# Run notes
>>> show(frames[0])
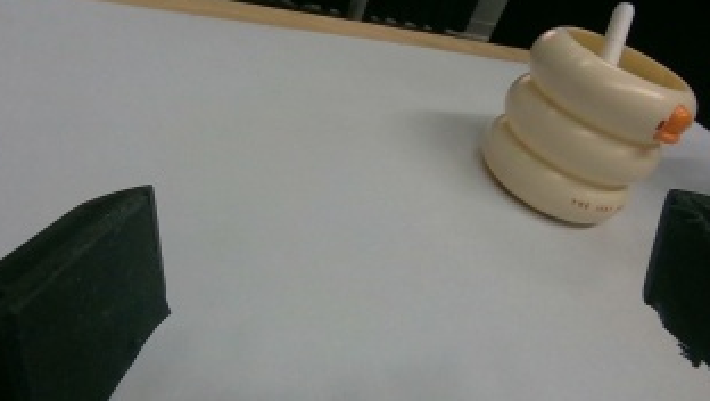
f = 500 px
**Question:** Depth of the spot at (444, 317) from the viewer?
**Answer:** Roughly 22.3 centimetres.

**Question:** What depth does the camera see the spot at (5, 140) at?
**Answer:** Roughly 21.9 centimetres.

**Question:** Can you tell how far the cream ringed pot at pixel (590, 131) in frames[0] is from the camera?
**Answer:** Roughly 28.1 centimetres.

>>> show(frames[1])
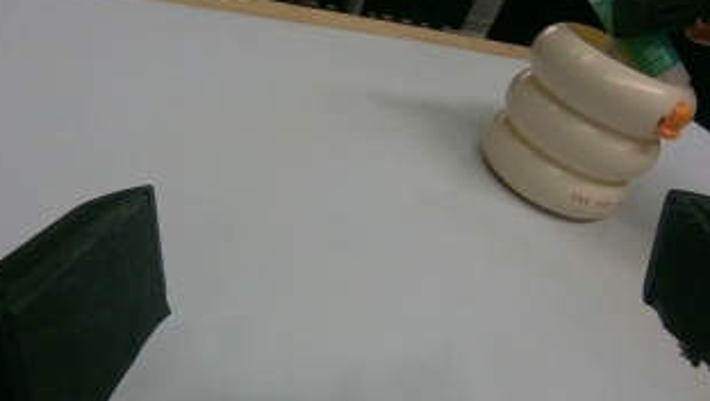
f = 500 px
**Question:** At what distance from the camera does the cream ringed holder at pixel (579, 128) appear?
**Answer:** Roughly 28.3 centimetres.

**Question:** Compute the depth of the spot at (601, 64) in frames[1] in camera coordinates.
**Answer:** Roughly 26.8 centimetres.

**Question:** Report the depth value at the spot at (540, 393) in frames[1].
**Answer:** Roughly 20.5 centimetres.

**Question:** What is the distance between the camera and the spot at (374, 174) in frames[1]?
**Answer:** Roughly 28.6 centimetres.

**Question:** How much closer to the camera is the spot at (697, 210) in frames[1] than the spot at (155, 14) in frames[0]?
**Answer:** 28.7 centimetres.

